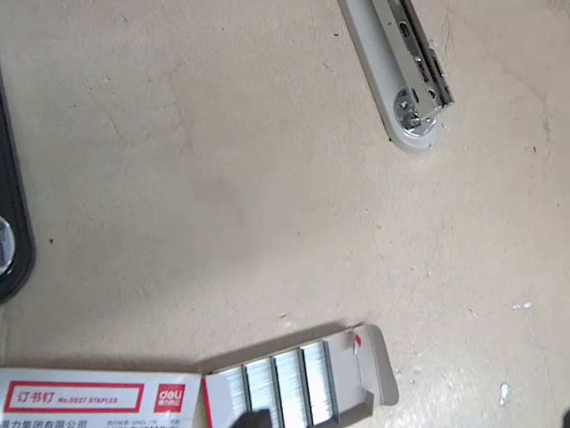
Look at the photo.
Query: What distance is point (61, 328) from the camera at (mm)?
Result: Somewhere near 222 millimetres.
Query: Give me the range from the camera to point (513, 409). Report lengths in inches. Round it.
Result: Roughly 10 inches.
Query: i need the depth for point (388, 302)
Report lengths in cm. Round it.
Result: That's 26 centimetres.
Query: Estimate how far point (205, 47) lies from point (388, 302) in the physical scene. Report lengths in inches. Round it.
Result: My estimate is 6 inches.
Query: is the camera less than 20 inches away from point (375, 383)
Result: yes
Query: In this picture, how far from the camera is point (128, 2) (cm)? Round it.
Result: Estimated at 24 centimetres.
